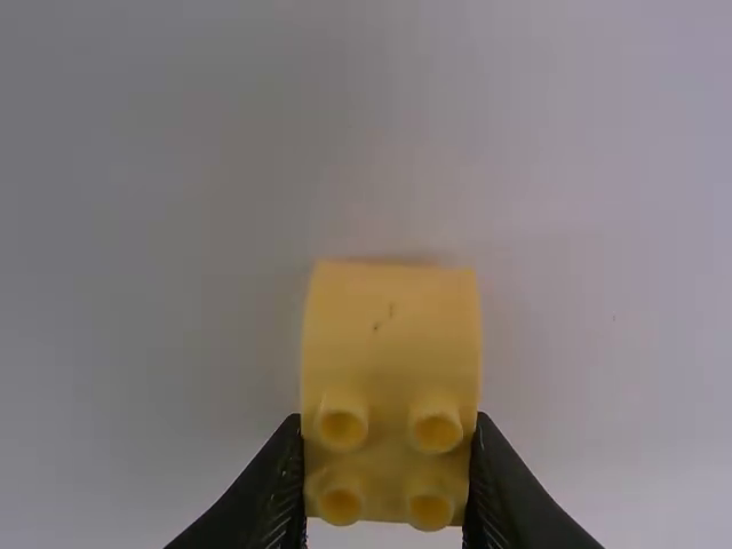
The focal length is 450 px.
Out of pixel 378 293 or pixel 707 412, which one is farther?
pixel 707 412

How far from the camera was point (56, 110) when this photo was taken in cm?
7.5

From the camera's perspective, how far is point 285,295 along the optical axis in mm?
94

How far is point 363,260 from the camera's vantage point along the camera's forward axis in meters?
0.096

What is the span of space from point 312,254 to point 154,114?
3.8 centimetres

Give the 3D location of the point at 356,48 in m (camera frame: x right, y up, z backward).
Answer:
(-0.004, 0.043, -0.082)

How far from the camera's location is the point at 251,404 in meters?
0.100

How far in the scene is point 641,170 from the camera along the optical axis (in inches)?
4.09

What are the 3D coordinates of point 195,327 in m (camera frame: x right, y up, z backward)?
(-0.037, -0.010, -0.092)

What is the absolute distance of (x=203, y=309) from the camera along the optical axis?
9.1 centimetres

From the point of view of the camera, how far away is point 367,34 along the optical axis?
0.269 feet

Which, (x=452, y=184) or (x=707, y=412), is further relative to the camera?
(x=707, y=412)

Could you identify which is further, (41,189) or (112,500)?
(112,500)

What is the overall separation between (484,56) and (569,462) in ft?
0.366

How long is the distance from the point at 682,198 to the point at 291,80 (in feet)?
0.317

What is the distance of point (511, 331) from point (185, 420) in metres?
0.079

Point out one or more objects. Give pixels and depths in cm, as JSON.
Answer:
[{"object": "yellow curved block", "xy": [391, 332], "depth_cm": 8.2}]

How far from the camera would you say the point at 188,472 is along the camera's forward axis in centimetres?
10.2
